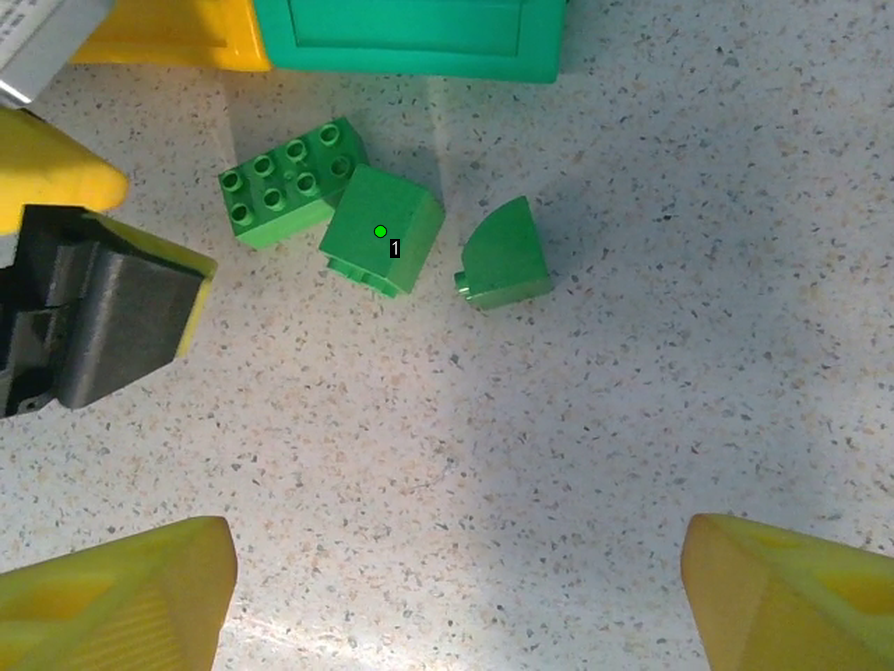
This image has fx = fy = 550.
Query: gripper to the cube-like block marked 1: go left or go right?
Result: left
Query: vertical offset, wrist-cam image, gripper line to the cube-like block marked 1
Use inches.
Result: 0.7 up
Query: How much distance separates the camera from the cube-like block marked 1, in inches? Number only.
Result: 8.2
